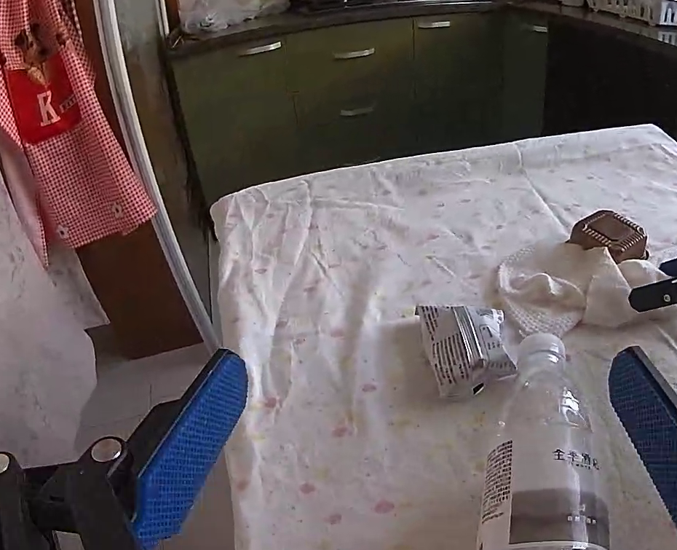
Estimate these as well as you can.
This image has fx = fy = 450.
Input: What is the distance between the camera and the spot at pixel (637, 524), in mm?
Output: 185
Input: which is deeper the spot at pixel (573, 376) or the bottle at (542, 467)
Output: spot at pixel (573, 376)
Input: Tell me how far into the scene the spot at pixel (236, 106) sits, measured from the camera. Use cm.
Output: 145.9
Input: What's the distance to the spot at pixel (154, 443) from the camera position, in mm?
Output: 83
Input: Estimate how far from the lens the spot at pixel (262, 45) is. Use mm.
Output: 1354
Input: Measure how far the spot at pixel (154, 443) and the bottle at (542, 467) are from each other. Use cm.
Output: 17.3
